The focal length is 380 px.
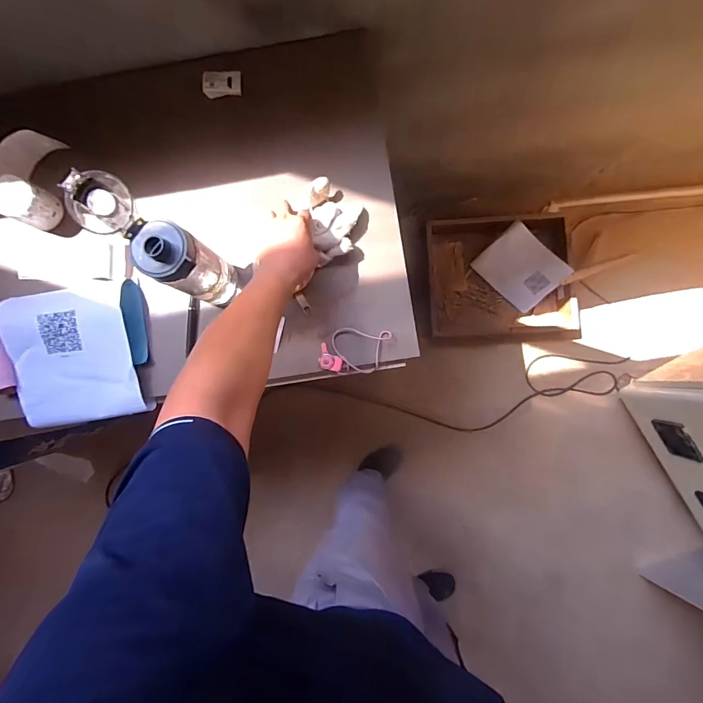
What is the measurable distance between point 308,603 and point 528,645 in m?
1.137

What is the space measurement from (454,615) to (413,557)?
0.215 meters

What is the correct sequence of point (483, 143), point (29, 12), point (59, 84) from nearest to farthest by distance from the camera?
point (29, 12)
point (59, 84)
point (483, 143)

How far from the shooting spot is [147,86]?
0.686 meters

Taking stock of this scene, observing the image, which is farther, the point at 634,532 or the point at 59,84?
the point at 634,532

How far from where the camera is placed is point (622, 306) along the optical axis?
1327 mm

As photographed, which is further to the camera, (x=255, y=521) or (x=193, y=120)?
(x=255, y=521)

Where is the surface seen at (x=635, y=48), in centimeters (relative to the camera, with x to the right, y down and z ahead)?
(66.5, -71.0, 88.7)

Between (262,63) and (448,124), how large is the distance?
0.586 metres

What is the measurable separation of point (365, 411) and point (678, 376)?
92.6 cm

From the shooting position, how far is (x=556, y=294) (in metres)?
1.309

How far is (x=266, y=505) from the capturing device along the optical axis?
1.179m

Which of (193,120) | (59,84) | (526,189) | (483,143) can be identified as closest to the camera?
(59,84)

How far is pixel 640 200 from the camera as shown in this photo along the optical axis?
4.344ft

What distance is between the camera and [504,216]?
1.307m

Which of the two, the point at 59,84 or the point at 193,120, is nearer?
the point at 59,84

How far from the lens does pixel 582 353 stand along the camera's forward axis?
1.326 metres

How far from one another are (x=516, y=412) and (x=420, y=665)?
3.288 feet

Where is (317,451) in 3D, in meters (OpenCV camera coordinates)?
(-0.112, 0.334, 1.260)

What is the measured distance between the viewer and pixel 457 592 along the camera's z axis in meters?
1.251

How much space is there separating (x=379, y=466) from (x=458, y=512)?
31.6cm

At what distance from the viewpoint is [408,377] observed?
1300 mm

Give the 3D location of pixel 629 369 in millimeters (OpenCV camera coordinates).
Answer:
(962, 61, 1312)
